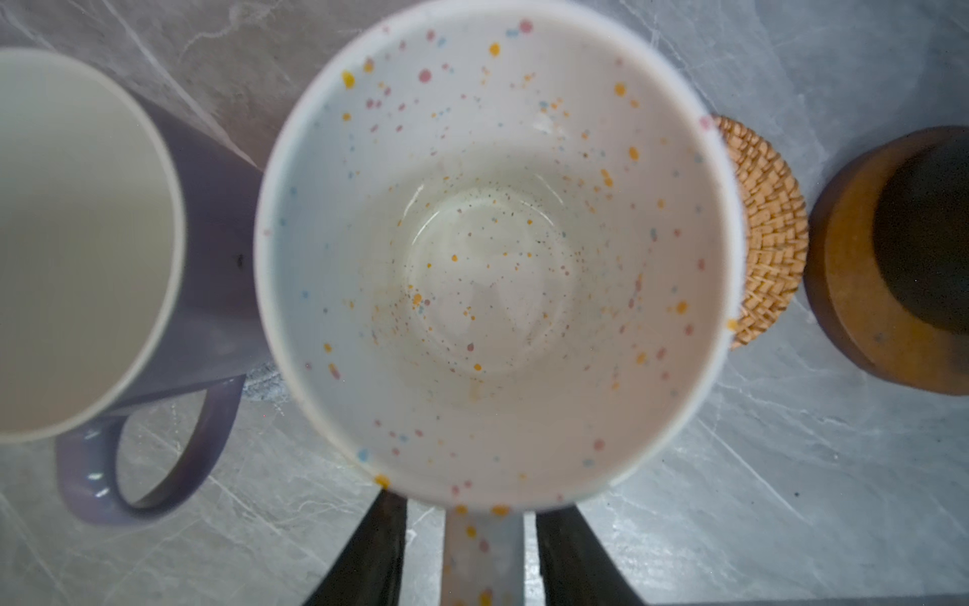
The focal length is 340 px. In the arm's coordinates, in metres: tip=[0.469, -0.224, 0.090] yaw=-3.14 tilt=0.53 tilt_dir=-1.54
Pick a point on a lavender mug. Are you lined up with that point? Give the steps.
Lavender mug: at (210, 261)
Spot straight below the gripper: (474, 489)
Gap right in the image ≈ -0.067 m
Gap up in the image ≈ 0.058 m
Image right, in the arm's axes = (cos(yaw), sin(yaw)) = (cos(-3.14), sin(-3.14)) = (-1.000, -0.002)
Image up, in the arm's axes = (-sin(yaw), cos(yaw)) = (0.002, -1.000)
Move = gap right * image right + gap up * image up = -0.067 * (-1.000, -0.002) + 0.058 * (0.002, -1.000) = (0.067, -0.058) m
Target = tip + move = (0.469, -0.224) + (0.067, -0.058) = (0.536, -0.282) m
Distance to move = sqrt(0.067^2 + (-0.058)^2) = 0.089 m
Lined up (within 0.02 m)? 0.089 >= 0.02, so no
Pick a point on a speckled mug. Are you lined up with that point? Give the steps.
Speckled mug: at (493, 252)
Spot straight below the gripper: (474, 489)
Gap right in the image ≈ 0.007 m
Gap up in the image ≈ 0.072 m
Image right, in the arm's axes = (cos(yaw), sin(yaw)) = (cos(-3.14), sin(-3.14)) = (-1.000, -0.002)
Image up, in the arm's axes = (-sin(yaw), cos(yaw)) = (0.002, -1.000)
Move = gap right * image right + gap up * image up = 0.007 * (-1.000, -0.002) + 0.072 * (0.002, -1.000) = (-0.007, -0.072) m
Target = tip + move = (0.469, -0.224) + (-0.007, -0.072) = (0.462, -0.296) m
Distance to move = sqrt((-0.007)^2 + (-0.072)^2) = 0.072 m
Lined up (within 0.02 m)? 0.072 >= 0.02, so no
